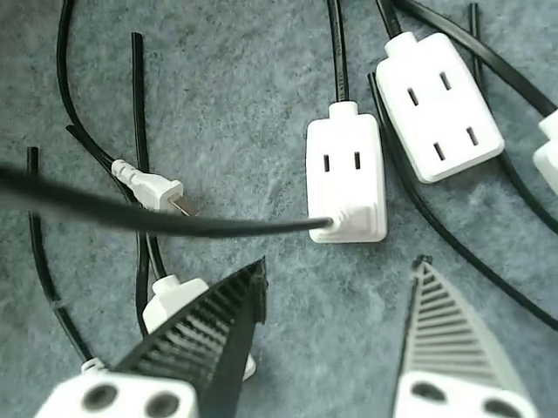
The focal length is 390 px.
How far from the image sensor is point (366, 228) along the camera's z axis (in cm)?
14.6

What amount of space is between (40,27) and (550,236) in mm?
278

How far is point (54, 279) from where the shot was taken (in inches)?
8.60

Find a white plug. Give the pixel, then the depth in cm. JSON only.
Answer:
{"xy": [355, 222], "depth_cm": 14.8}

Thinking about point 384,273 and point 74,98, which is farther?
point 74,98

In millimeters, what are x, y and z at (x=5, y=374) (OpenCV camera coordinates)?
(-159, 97, 229)

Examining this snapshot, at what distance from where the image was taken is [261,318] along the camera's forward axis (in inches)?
4.77

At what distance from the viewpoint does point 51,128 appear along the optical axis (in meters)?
0.223

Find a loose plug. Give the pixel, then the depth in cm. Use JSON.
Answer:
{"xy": [156, 189], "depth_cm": 17.6}

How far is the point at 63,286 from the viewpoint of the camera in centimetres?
21.6

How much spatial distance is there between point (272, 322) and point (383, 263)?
56mm

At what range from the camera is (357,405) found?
0.165m

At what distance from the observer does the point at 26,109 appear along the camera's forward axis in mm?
230

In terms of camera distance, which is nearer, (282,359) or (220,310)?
(220,310)

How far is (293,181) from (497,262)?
8.8 centimetres

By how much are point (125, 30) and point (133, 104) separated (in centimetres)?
4.2

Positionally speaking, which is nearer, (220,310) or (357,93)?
(220,310)

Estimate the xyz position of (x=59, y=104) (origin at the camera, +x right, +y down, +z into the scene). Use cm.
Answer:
(-12.3, -5.9, 22.2)

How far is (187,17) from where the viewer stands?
0.198 meters
